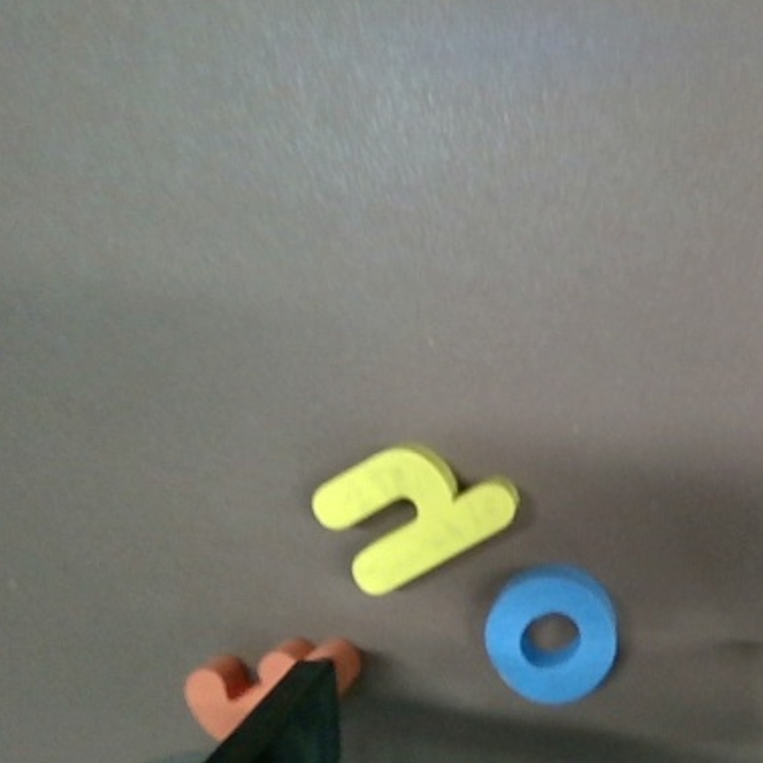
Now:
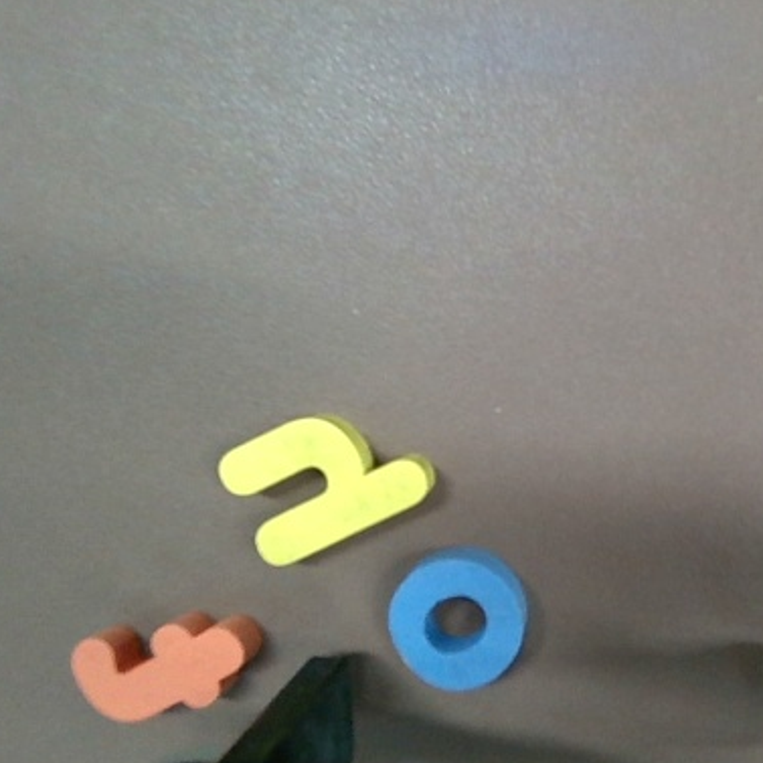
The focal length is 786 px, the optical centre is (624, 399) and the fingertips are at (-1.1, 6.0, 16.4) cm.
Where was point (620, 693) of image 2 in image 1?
[711, 696]
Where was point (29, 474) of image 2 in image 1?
[131, 520]
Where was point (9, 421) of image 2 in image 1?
[108, 471]
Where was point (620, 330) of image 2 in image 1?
[690, 343]
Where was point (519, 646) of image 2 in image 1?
[613, 658]
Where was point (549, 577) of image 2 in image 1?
[636, 589]
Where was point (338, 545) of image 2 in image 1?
[432, 570]
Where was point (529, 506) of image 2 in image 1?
[612, 521]
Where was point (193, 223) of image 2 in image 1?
[268, 267]
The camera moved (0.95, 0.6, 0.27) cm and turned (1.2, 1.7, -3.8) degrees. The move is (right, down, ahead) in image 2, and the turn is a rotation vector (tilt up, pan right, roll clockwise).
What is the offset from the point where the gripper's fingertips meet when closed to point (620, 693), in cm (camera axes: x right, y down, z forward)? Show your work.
In image 1: (711, 696)
Lens distortion: small
With the camera's turn undone = (711, 696) rotated by (-1.2, -1.7, 3.8) degrees = (668, 719)
Shift in x = 668 - 620 = 48 px
Pixels from centre = 668 - 624 = 44 px
Depth = (focal length * move right - pixels from centre * move ahead) / shift = (786 * 0.95 - 44 * 0.27) / 48 = (746.7 - 11.88) / 48 = 734.82 / 48 = 15.3 cm
Right of the camera = (x - centre x) * depth / focal length = (620 - 624) * 15.3 / 786 = -0.1 cm
Down from the camera = (y - centre y) * depth / focal length = (693 - 399) * 15.3 / 786 = 5.7 cm
Offset = (right, down, depth) - fingertips = (-0.1, 5.7, 15.3) - (-1.1, 6.0, 16.4) = (1.0, -0.3, -1.1) cm
If I closed now, would that point be between the fingertips? yes
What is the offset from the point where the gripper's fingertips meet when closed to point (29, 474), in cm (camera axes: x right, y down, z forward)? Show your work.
In image 1: (131, 520)
Lens distortion: small
With the camera's turn undone = (131, 520) rotated by (-1.2, -1.7, 3.8) degrees = (89, 505)
Shift in x = 89 - 29 = 60 px
Pixels from centre = 89 - 624 = -535 px
Depth = (focal length * move right - pixels from centre * move ahead) / shift = (786 * 0.95 - (-535) * 0.27) / 60 = (746.7 - (-144.45)) / 60 = 891.15 / 60 = 14.9 cm
Right of the camera ~ -11.5 cm
Down from the camera ~ 1.4 cm
Offset = (right, down, depth) - fingertips = (-11.5, 1.4, 14.9) - (-1.1, 6.0, 16.4) = (-10.4, -4.6, -1.5) cm
If I closed now, would that point be between the fingertips? no
